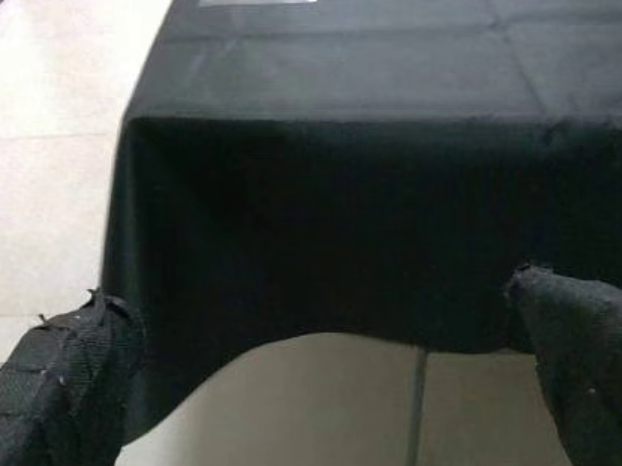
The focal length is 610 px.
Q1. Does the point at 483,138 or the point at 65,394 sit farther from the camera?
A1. The point at 483,138.

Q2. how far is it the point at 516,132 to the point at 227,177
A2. About 9.8 cm.

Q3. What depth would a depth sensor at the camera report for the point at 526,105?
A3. About 20.9 cm.

